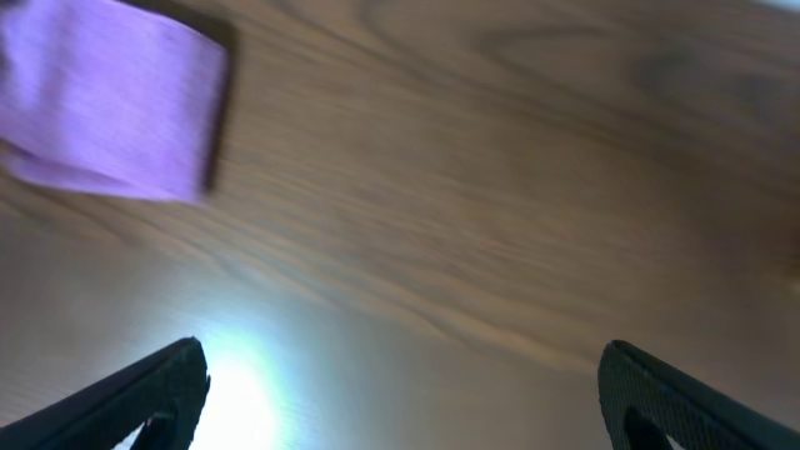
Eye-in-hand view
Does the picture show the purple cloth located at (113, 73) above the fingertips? Yes.
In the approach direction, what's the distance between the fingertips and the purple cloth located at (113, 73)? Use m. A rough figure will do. The remaining forward travel before the fingers are even with the purple cloth located at (113, 73) is 0.26 m.
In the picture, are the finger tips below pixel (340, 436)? No.
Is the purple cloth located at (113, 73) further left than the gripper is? Yes.
